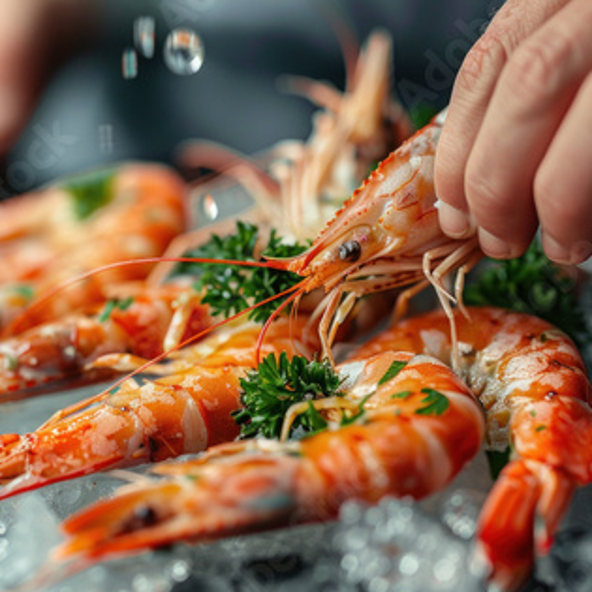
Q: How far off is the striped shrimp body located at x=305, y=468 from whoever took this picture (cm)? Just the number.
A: 21.1
